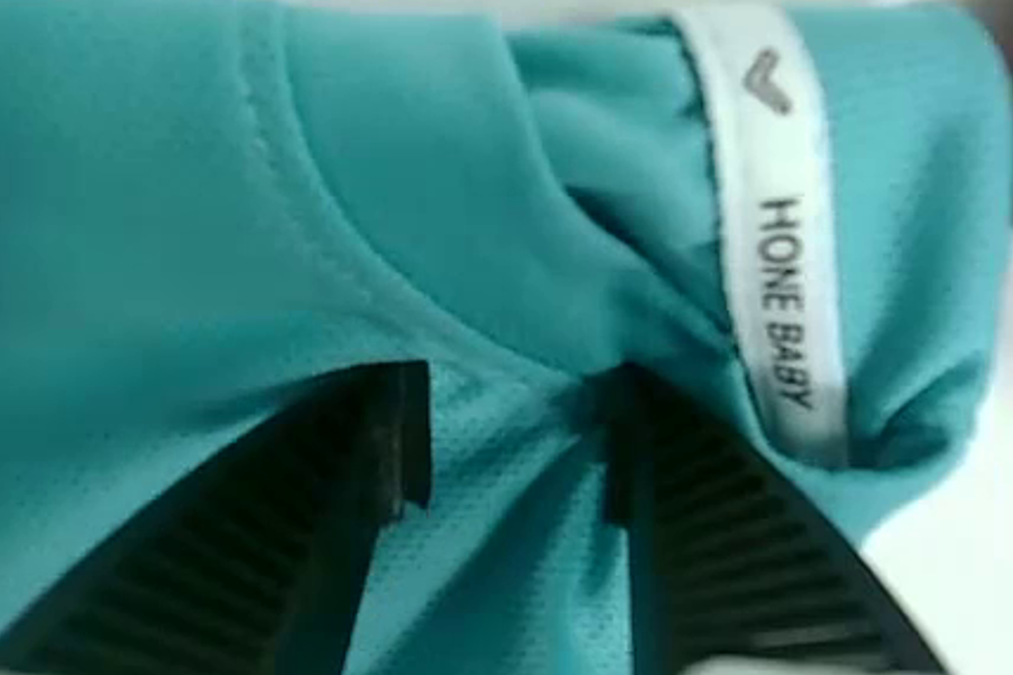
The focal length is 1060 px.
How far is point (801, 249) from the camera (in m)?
0.102
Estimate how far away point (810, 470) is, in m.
0.110
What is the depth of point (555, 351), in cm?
11.3
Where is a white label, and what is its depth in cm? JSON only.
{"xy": [765, 103], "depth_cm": 9.8}
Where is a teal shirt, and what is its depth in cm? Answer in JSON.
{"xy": [72, 223], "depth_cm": 10.6}
